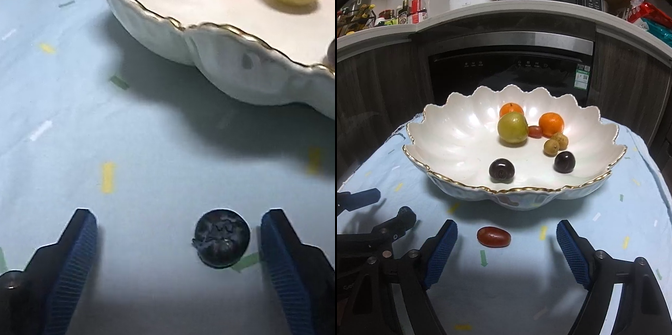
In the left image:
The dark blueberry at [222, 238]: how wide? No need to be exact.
Around 22 mm
